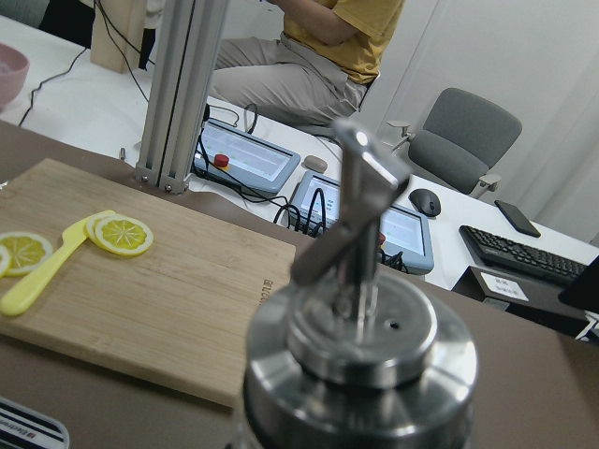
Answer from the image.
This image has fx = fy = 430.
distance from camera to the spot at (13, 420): 279 millimeters
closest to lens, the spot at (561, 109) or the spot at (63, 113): the spot at (63, 113)
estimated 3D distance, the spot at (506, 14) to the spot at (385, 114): 747 millimeters
